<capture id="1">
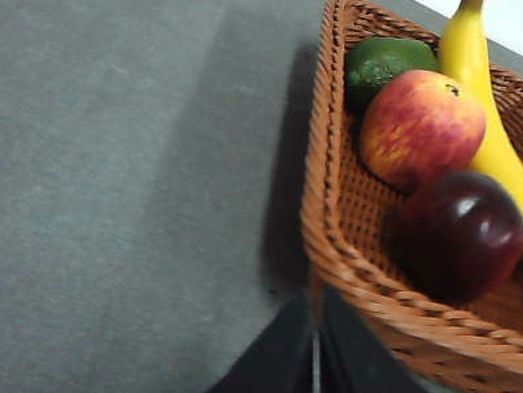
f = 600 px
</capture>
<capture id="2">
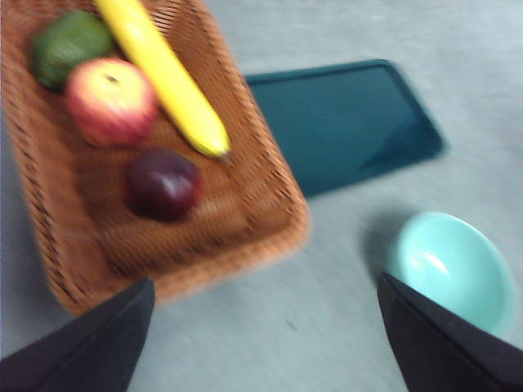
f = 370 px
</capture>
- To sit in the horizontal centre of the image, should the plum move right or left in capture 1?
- Left
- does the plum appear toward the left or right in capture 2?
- Left
